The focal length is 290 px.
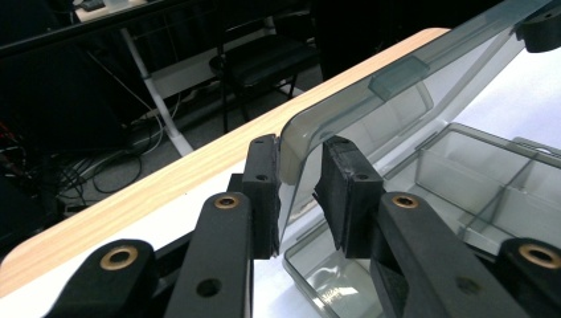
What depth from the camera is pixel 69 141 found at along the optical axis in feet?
4.783

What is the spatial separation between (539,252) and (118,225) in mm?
354

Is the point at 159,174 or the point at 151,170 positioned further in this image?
the point at 151,170

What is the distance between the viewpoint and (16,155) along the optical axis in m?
1.386

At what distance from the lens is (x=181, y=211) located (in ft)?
0.956

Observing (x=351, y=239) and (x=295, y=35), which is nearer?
(x=351, y=239)

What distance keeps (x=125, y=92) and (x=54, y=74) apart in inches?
13.27

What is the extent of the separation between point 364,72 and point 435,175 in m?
0.304

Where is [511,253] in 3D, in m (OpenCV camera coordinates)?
(0.046, 0.019, 0.056)

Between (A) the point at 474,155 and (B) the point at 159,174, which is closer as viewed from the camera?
(A) the point at 474,155

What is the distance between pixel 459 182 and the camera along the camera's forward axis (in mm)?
222

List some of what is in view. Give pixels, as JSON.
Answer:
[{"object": "lid", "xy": [398, 93]}]

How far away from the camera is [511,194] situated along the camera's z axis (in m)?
0.192

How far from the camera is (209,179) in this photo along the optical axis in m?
0.353

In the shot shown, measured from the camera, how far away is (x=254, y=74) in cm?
110.2

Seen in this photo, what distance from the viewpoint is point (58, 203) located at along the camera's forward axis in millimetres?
1339

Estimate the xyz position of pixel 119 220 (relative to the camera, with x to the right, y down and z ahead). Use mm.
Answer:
(-182, 71, 326)

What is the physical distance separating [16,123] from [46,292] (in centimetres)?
157.5
